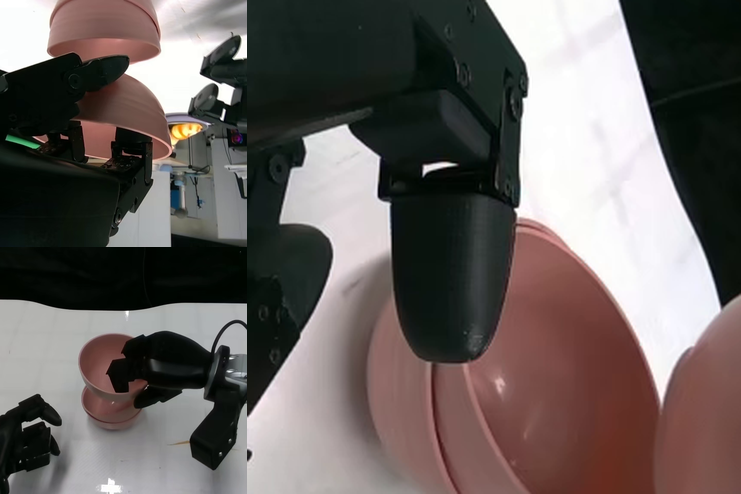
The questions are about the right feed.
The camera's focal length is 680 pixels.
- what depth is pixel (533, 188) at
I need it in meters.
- 0.395 meters
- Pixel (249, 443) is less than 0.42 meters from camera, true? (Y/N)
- Y
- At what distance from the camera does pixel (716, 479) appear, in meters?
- 0.176 meters
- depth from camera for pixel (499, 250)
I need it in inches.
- 5.4 inches
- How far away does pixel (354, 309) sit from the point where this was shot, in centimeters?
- 27.3 centimeters
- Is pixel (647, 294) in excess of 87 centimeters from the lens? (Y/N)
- N
